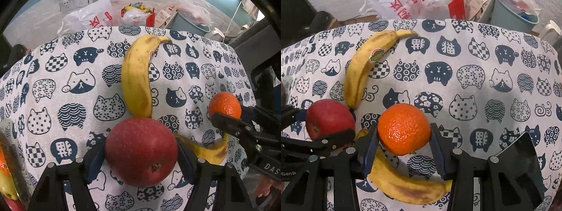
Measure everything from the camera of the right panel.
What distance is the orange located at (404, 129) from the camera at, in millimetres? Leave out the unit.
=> 93
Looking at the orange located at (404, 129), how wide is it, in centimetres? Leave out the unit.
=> 4.2
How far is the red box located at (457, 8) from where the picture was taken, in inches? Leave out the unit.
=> 16.3
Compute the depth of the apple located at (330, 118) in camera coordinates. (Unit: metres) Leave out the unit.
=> 0.140
